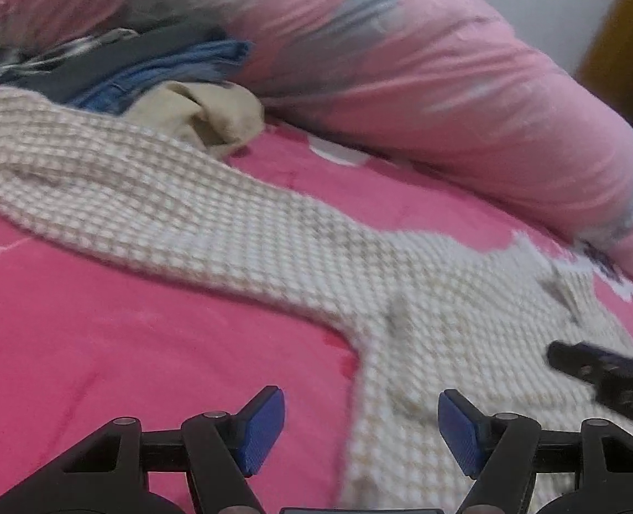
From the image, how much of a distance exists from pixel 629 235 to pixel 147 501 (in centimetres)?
100.9

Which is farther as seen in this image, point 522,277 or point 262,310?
point 522,277

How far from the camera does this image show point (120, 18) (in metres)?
0.439

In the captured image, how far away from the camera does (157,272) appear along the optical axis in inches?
10.86

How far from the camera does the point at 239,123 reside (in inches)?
17.96

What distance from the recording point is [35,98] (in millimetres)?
297

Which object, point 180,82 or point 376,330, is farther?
point 180,82

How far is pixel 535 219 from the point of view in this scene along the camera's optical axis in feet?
2.332

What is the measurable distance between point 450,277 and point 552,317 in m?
0.157

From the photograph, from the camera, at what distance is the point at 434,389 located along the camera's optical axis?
254 mm

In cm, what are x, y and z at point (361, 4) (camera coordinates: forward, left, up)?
(48.6, -5.1, 34.7)

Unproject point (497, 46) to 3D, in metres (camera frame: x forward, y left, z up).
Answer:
(0.525, -0.261, 0.329)

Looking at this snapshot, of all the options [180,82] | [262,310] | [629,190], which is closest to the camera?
[262,310]

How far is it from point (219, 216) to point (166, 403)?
0.658 feet

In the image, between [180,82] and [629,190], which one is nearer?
[180,82]

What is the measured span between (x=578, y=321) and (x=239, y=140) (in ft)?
1.546

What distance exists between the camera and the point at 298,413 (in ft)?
0.748

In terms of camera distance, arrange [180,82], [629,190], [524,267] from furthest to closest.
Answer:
[629,190] > [524,267] > [180,82]

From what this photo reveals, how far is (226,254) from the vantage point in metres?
0.310

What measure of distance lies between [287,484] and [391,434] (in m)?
0.069

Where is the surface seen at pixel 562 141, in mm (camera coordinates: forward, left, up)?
(578, -398, 204)

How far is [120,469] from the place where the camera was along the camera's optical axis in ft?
0.238

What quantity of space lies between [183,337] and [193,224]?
0.127 m
